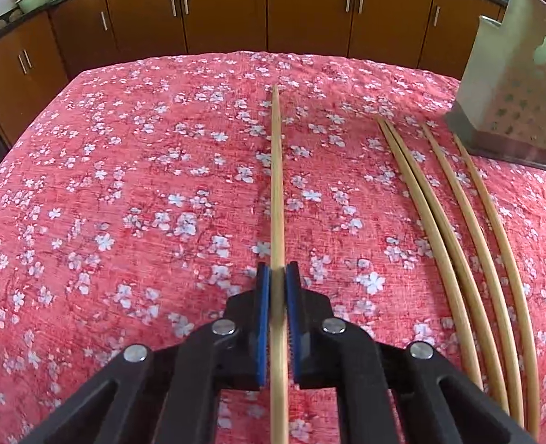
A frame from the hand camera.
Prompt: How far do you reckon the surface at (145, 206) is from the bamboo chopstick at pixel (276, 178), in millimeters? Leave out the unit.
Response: 80

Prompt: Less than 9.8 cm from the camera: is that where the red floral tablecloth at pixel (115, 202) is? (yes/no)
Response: No.

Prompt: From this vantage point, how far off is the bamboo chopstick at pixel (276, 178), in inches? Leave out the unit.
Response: 6.5

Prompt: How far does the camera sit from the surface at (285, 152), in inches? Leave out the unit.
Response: 7.3

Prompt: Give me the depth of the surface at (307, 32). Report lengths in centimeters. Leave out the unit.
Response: 106.1

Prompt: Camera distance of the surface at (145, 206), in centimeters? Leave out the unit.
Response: 15.8

